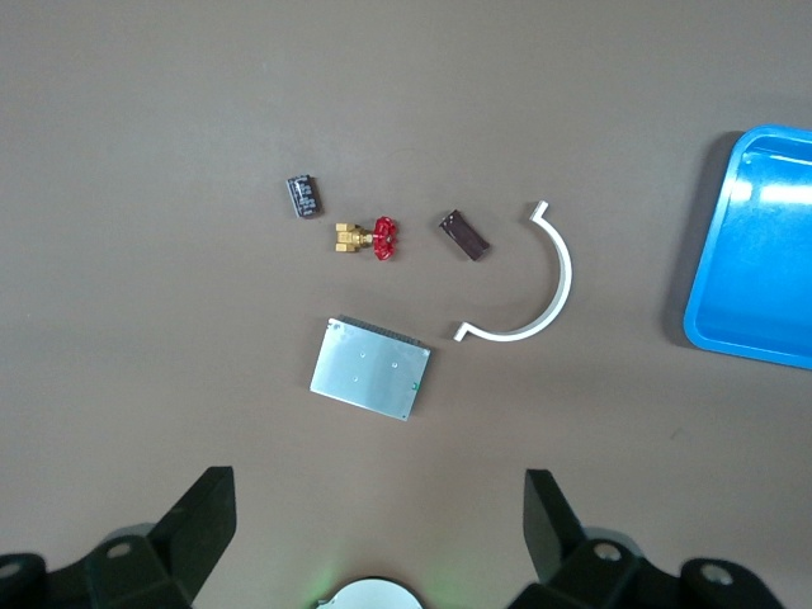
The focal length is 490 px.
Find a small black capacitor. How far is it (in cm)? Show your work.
Position in the image: (302, 194)
Opposite edges: (299, 176), (311, 218)
Size in pixels = sqrt((311 - 299)**2 + (218 - 176)**2) = 44 px
Physical size ~ 5.1 cm
Depth = focal length * physical size / size in pixels = 490 * 5.1 / 44 = 56.8 cm
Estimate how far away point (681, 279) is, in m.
0.608
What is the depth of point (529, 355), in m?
0.636
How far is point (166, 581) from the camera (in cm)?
8.8
